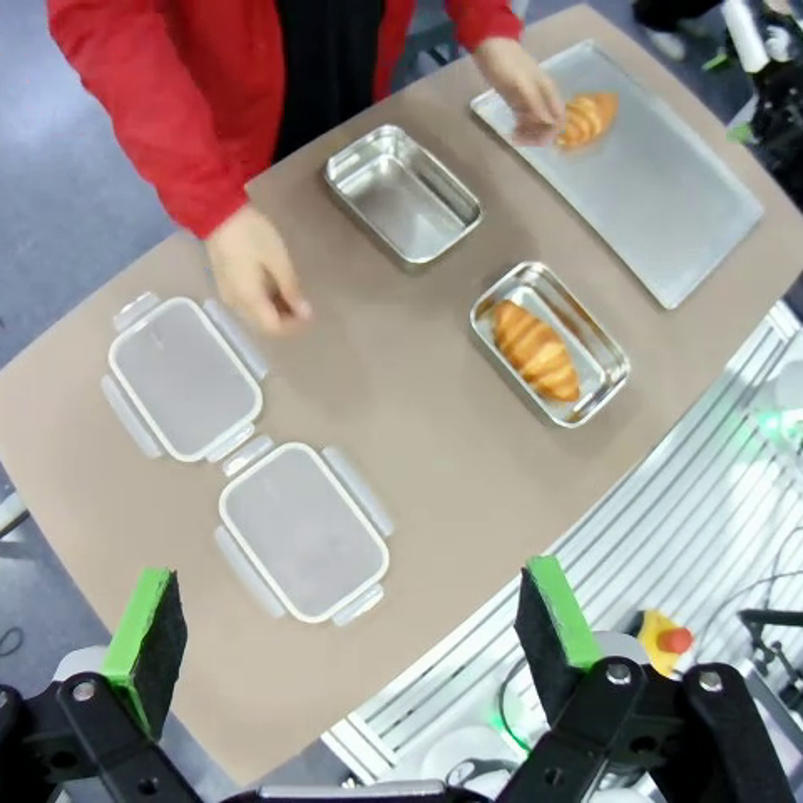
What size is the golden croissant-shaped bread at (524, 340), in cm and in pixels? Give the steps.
True span: about 14.7 cm
Opposite edges: (493, 309), (579, 395)
Span in pixels = sqrt((579 - 493)^2 + (395 - 309)^2) = 122 px
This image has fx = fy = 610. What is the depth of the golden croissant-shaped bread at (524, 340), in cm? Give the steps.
Depth = focal length * true span / span in pixels = 610 * 14.7 / 122 = 73.5 cm
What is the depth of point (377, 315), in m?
0.727
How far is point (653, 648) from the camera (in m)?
0.715
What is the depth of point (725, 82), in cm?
194.8
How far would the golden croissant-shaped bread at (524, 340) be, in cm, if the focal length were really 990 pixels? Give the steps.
Depth = focal length * true span / span in pixels = 990 * 14.7 / 122 = 119.3 cm
